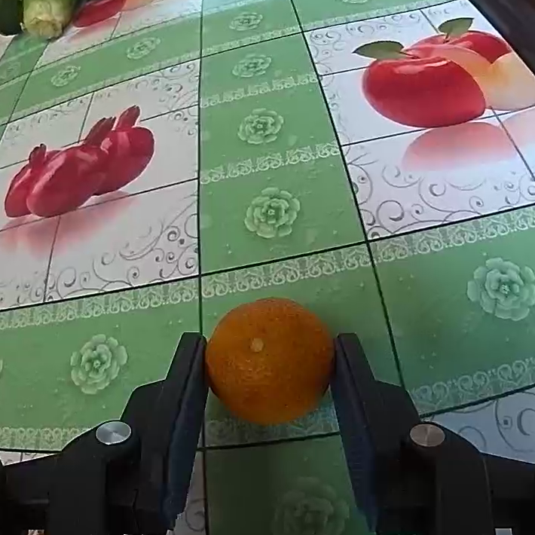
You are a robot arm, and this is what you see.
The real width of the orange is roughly 3.1 cm.
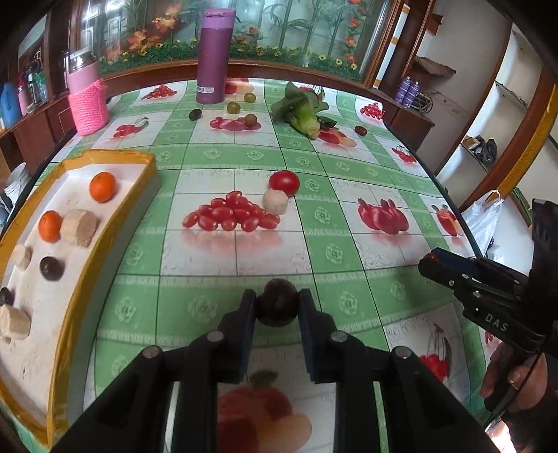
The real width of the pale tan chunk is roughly 2.6 cm.
